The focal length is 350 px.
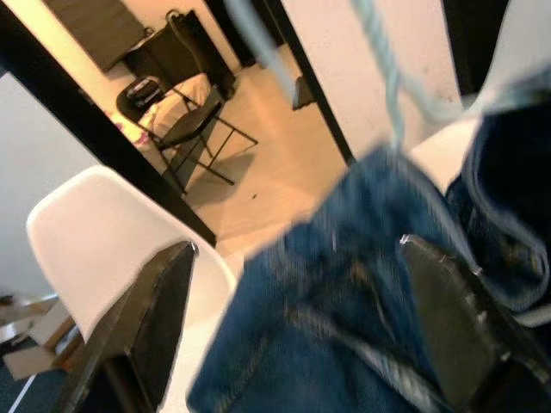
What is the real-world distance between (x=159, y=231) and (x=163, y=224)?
1.8cm

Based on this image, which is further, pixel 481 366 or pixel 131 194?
pixel 131 194

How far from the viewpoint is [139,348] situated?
69mm

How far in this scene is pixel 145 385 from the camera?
0.235 ft

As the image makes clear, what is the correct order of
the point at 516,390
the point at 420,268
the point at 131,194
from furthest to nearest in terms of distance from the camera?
the point at 131,194, the point at 420,268, the point at 516,390

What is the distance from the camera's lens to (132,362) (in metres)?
0.067

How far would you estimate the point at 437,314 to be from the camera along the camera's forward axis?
88mm

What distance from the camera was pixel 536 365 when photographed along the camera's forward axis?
0.212 ft

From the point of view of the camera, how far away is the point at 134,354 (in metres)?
0.068

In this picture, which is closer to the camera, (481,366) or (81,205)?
(481,366)

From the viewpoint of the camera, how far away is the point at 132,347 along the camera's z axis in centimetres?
6.7

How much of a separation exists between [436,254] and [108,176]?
0.837 m

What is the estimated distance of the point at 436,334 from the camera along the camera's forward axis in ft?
0.290

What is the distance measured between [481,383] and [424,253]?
0.037m

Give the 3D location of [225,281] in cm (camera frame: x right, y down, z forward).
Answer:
(-12.4, 18.0, 82.2)

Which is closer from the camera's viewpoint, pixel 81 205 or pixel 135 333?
pixel 135 333

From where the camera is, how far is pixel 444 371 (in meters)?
0.083

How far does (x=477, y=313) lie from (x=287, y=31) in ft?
3.535

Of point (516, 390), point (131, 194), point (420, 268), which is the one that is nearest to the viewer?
point (516, 390)

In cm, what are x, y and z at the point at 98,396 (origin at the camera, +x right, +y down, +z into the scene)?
(-3.3, 3.5, 6.4)

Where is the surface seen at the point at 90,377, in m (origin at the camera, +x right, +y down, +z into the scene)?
(-0.034, 0.032, 0.064)

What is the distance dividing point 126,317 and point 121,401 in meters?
0.016

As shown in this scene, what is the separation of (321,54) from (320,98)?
0.427 feet
